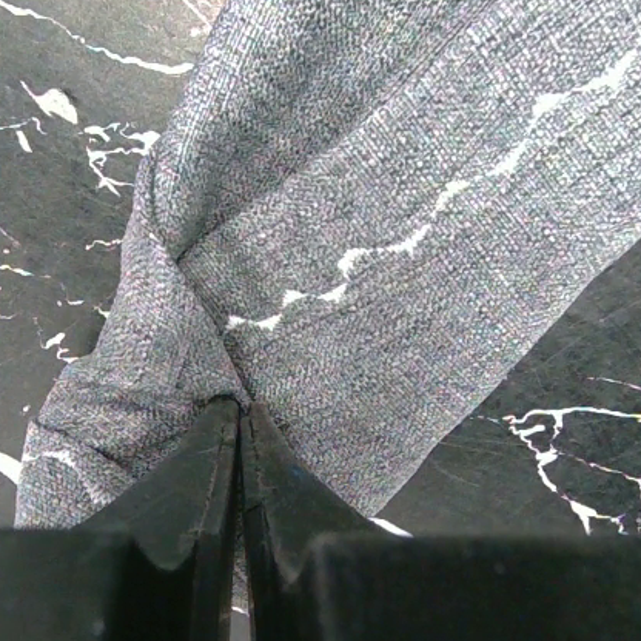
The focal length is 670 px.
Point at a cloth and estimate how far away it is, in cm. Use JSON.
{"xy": [458, 113], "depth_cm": 12.1}
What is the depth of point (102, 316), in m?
0.16
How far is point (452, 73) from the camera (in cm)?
12.0
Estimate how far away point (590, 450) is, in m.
0.16
